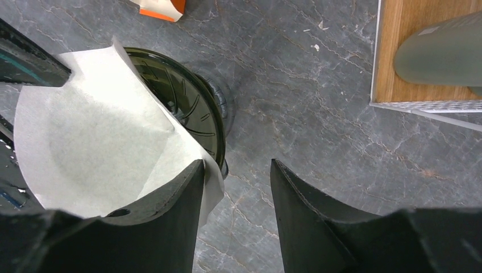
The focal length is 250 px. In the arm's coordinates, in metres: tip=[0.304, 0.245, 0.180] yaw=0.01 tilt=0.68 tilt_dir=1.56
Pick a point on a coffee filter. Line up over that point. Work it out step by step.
Coffee filter: at (96, 142)
Going straight down, the gripper lands at: (236, 123)
Error right in the image ≈ -0.079 m
Error up in the image ≈ 0.018 m, ignoring height (the point only appears below the landing spot because of the viewpoint)
Image right, in the arm's axes = (cos(yaw), sin(yaw)) = (cos(0.01), sin(0.01)) = (1.000, 0.010)
Image up, in the arm's axes = (-sin(yaw), cos(yaw)) = (-0.010, 1.000)
Move = error right · image right + error up · image up = -0.079 · (1.000, 0.010) + 0.018 · (-0.010, 1.000) = (-0.079, 0.017) m
Target = tip + move = (0.304, 0.245) + (-0.079, 0.017) = (0.225, 0.262) m
Distance to move = √((-0.079)² + 0.017²) = 0.081 m
Lined up to begin with (within 0.02 m)? 0.081 ≥ 0.02, so no
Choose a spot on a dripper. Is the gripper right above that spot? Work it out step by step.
Dripper: at (196, 108)
Going straight down, the gripper lands at: (236, 123)
Error right in the image ≈ -0.023 m
Error up in the image ≈ 0.035 m
Image right, in the arm's axes = (cos(yaw), sin(yaw)) = (cos(0.01), sin(0.01)) = (1.000, 0.010)
Image up, in the arm's axes = (-sin(yaw), cos(yaw)) = (-0.010, 1.000)
Move = error right · image right + error up · image up = -0.023 · (1.000, 0.010) + 0.035 · (-0.010, 1.000) = (-0.023, 0.035) m
Target = tip + move = (0.304, 0.245) + (-0.023, 0.035) = (0.281, 0.280) m
Distance to move = √((-0.023)² + 0.035²) = 0.042 m
Lined up (within 0.02 m)? 0.042 ≥ 0.02, so no
